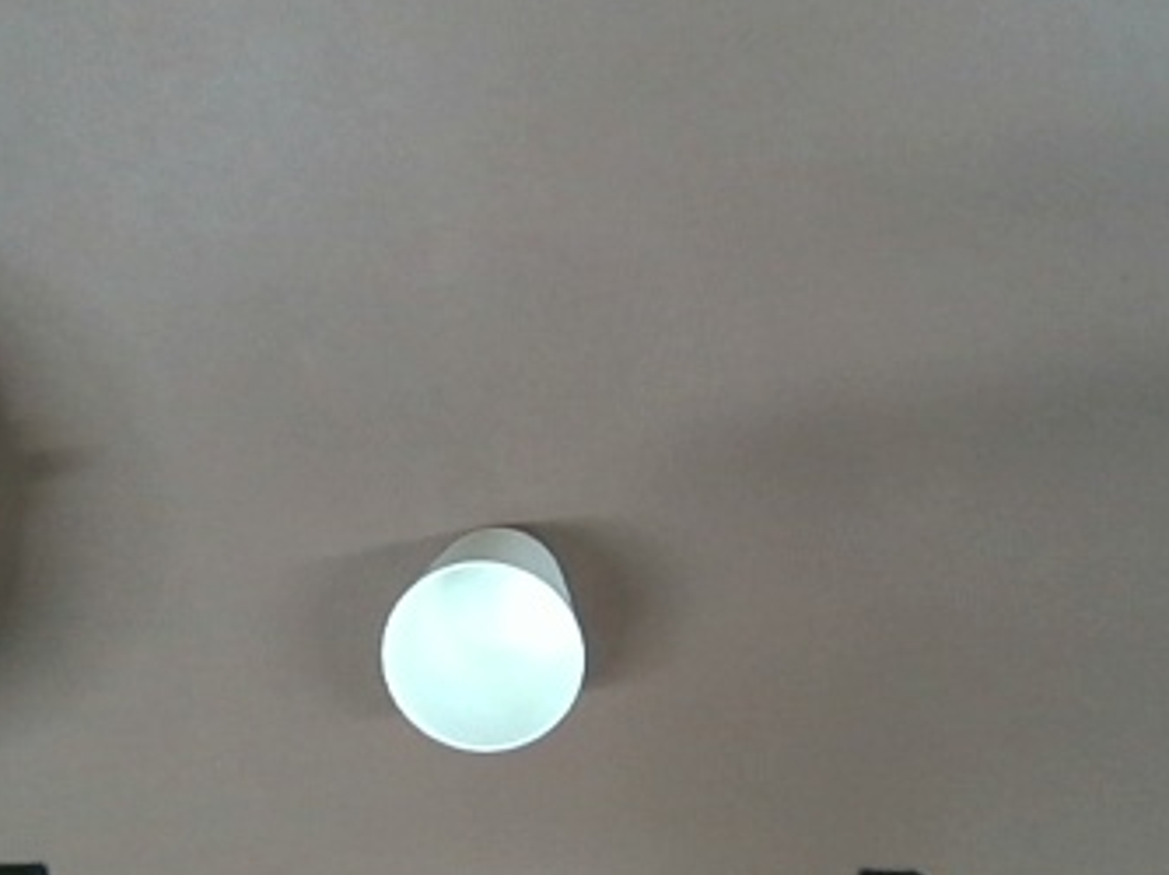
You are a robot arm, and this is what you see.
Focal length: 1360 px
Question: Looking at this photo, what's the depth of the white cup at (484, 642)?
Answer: The camera is 503 millimetres from the white cup at (484, 642).

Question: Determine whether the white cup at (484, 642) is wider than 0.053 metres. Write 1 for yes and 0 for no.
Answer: 1

